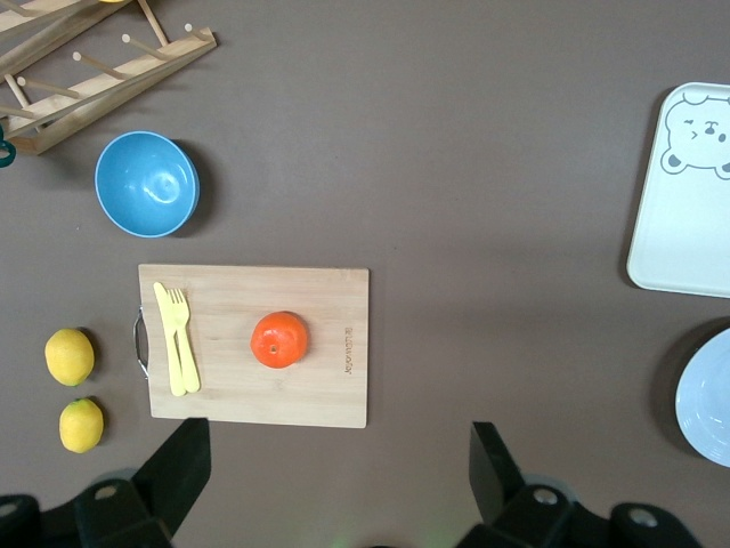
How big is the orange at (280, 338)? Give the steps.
True span ~ 7.5 cm
Opposite edges: (254, 352), (305, 326)
Span in pixels = sqrt((305 - 254)**2 + (352 - 326)**2) = 57 px
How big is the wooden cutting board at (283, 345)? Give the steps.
True span ~ 32.1 cm
Opposite edges: (148, 342), (366, 348)
Span in pixels = sqrt((366 - 148)**2 + (348 - 342)**2) = 218 px
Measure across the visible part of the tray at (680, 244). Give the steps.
True span ~ 26.3 cm
Opposite edges: (678, 88), (678, 291)
Span in pixels = 291 - 88 = 203 px
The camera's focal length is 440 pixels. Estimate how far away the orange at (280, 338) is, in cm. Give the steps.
Distance from the camera = focal length * true span / span in pixels = 440 * 7.5 / 57 = 57.9 cm
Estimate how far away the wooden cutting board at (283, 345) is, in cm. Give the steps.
Distance from the camera = focal length * true span / span in pixels = 440 * 32.1 / 218 = 64.8 cm
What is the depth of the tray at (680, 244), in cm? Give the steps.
Distance from the camera = focal length * true span / span in pixels = 440 * 26.3 / 203 = 57.0 cm
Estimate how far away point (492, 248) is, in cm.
60.6
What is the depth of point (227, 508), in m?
0.702
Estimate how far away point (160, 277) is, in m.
0.631
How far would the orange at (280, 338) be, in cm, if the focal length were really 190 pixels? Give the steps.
Distance from the camera = focal length * true span / span in pixels = 190 * 7.5 / 57 = 25.0 cm
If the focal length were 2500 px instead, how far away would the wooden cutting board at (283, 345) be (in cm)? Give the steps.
Distance from the camera = focal length * true span / span in pixels = 2500 * 32.1 / 218 = 368.1 cm
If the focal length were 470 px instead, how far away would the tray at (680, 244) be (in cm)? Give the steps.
Distance from the camera = focal length * true span / span in pixels = 470 * 26.3 / 203 = 60.9 cm
